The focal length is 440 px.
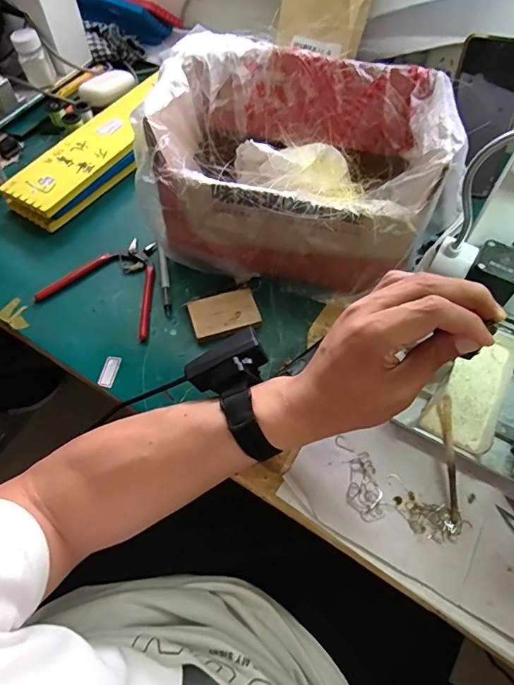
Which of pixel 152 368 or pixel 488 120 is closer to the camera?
pixel 152 368

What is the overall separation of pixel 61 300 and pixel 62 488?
0.23 meters

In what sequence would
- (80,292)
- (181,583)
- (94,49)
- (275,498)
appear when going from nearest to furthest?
(275,498) → (181,583) → (80,292) → (94,49)

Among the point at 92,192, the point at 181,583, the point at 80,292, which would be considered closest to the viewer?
the point at 181,583

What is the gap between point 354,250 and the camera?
431 mm

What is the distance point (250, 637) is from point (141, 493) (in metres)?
0.20

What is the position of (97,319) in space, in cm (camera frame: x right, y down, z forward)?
(-17.7, -2.5, 48.5)

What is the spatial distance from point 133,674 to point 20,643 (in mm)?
92

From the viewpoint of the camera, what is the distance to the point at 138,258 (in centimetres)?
51.6

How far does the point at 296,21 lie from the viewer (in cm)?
59.9

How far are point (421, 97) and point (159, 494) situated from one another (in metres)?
0.46

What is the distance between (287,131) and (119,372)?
1.031 feet

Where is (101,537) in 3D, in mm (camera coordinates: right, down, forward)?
(-127, 158, 355)

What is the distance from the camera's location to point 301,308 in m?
0.49

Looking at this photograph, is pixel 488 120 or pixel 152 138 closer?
pixel 152 138

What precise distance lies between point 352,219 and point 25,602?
0.40 metres

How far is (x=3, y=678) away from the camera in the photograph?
231 mm

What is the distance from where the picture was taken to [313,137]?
1.568ft

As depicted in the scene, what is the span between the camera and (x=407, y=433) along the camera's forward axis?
1.364ft

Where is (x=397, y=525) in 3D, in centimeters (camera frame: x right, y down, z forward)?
(12.0, 15.6, 37.3)

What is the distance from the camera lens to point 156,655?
350 mm

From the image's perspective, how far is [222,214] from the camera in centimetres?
43.6

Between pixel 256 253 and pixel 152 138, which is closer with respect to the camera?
pixel 152 138
